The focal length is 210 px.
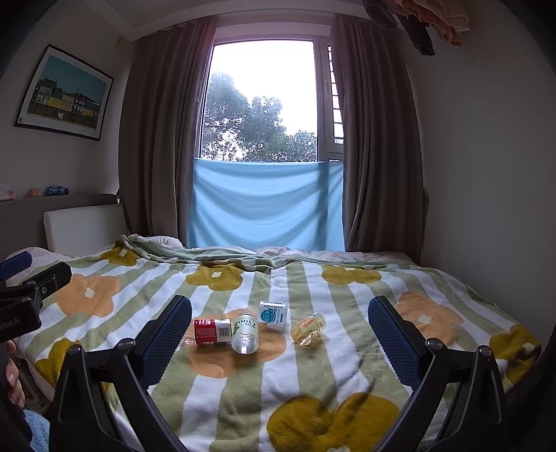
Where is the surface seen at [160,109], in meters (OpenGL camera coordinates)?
(-0.778, 0.844, -1.067)

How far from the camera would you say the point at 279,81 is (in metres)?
1.308

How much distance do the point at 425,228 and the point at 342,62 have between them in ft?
4.187

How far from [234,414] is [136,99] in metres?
1.810

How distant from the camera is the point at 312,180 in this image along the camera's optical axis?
1.410 metres

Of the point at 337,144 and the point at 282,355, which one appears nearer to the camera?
the point at 282,355

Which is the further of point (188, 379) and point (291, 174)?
point (291, 174)

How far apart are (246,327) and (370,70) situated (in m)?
1.643

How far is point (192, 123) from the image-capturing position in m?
1.168

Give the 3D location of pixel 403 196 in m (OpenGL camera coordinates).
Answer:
(0.813, 0.268, -1.203)

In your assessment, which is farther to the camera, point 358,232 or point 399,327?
point 358,232

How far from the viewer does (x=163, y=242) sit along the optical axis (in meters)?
1.066

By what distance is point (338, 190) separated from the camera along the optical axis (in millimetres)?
1416

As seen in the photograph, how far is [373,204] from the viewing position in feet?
4.081

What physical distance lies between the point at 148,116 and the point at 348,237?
1.590 meters

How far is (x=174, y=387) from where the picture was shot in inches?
11.93

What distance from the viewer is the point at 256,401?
0.297 meters

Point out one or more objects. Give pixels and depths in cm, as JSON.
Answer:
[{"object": "green-striped floral blanket", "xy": [313, 369], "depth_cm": 37.9}]
